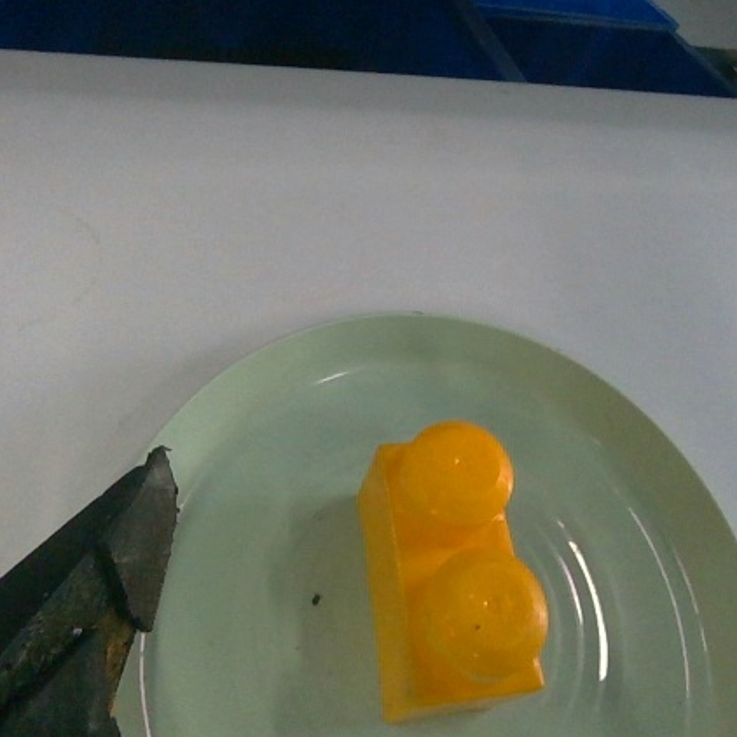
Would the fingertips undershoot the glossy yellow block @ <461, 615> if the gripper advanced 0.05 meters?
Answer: no
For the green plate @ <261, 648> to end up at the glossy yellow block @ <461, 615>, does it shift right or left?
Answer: right
